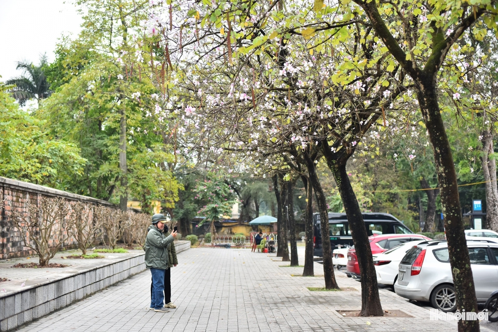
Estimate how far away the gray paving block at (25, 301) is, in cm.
776.6
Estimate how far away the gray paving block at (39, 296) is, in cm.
832.8
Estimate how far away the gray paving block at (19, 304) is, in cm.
748.0
